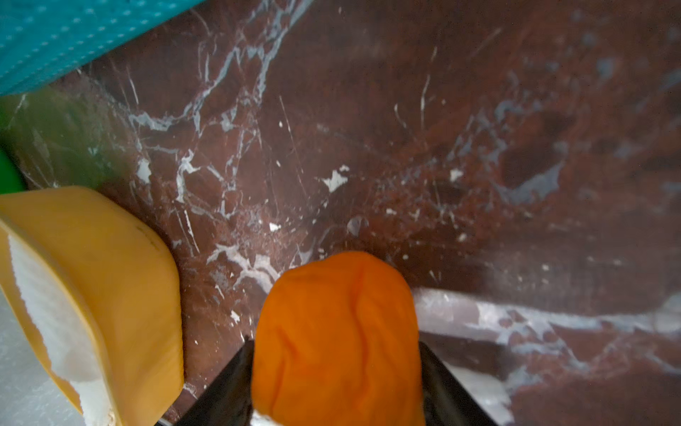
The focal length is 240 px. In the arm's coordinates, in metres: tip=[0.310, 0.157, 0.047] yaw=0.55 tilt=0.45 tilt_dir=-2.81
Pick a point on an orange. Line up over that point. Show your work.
Orange: at (337, 360)
Where the gripper would land: (366, 289)
Offset right in the picture ≈ 0.009 m (as if seen from straight overhead; perspective puts the point's pixel left of the landing spot)
Offset up in the picture ≈ 0.020 m (as if seen from straight overhead; perspective puts the point's pixel below the landing spot)
Picture right, in the arm's axes = (cos(yaw), sin(yaw)) = (cos(0.55), sin(0.55)) = (0.853, 0.523)
Picture up, in the arm's axes = (-sin(yaw), cos(yaw)) = (-0.523, 0.853)
Move = offset right × picture right + offset up × picture up = 0.009 × (0.853, 0.523) + 0.020 × (-0.523, 0.853) = (-0.003, 0.022) m
Goal = tip + move = (0.310, 0.157) + (-0.003, 0.022) = (0.307, 0.179) m
Length of the move = √((-0.003)² + 0.022²) = 0.022 m
Lined up to begin with (within 0.02 m)? 0.022 ≥ 0.02, so no
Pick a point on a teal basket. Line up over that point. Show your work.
Teal basket: at (53, 34)
Where the gripper would land: (366, 289)
Offset right in the picture ≈ -0.127 m
Offset up in the picture ≈ 0.110 m
Picture right, in the arm's axes = (cos(yaw), sin(yaw)) = (cos(0.55), sin(0.55)) = (0.853, 0.523)
Picture up, in the arm's axes = (-sin(yaw), cos(yaw)) = (-0.523, 0.853)
Move = offset right × picture right + offset up × picture up = -0.127 × (0.853, 0.523) + 0.110 × (-0.523, 0.853) = (-0.166, 0.027) m
Goal = tip + move = (0.310, 0.157) + (-0.166, 0.027) = (0.144, 0.184) m
Length of the move = √((-0.166)² + 0.027²) = 0.168 m
Lined up to begin with (within 0.02 m)? 0.168 ≥ 0.02, so no
